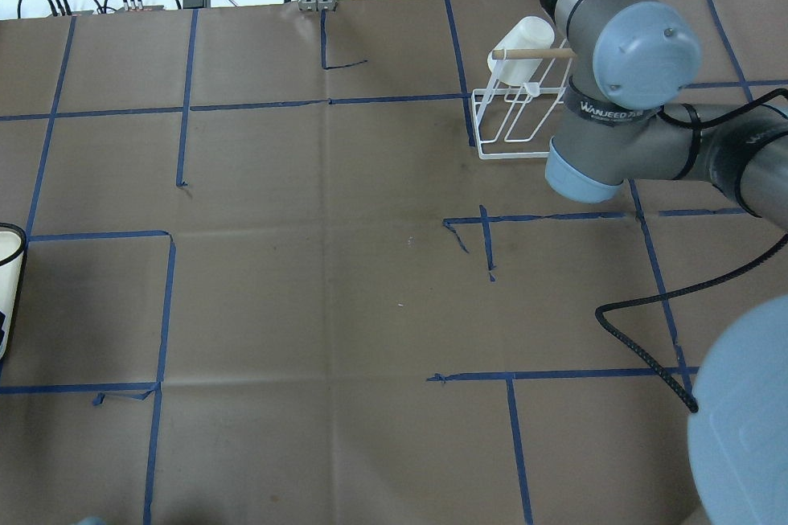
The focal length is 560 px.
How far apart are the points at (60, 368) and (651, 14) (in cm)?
81.8
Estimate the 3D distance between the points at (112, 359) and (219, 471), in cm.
22.6
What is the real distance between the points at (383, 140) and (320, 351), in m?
0.370
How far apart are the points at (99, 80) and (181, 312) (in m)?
0.488
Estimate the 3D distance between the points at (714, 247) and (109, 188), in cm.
94.7
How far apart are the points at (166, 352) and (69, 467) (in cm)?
19.3
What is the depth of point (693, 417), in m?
0.261
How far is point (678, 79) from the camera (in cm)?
45.4
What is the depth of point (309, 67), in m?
1.016
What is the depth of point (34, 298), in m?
0.863
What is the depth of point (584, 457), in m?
0.731
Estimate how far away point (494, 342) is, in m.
0.795
